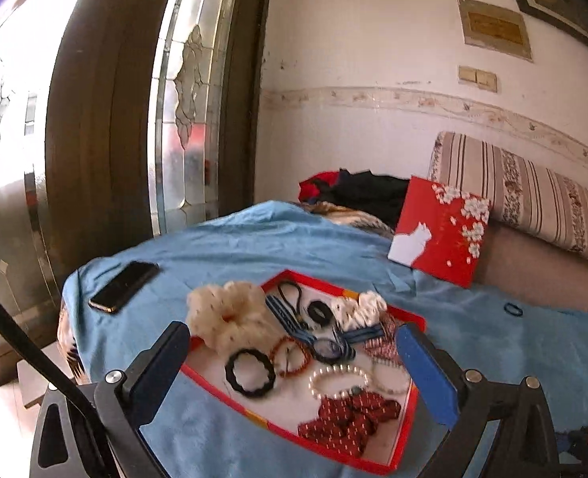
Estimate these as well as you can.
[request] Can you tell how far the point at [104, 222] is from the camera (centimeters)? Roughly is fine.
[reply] approx. 68 cm
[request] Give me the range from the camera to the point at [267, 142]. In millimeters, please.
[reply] approx. 1240 mm
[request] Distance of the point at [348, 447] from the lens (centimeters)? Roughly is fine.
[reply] approx. 14 cm
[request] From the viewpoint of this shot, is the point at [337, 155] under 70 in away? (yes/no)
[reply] yes
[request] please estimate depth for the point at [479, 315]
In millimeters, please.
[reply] approx. 373 mm
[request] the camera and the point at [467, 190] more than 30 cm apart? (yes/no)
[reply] yes
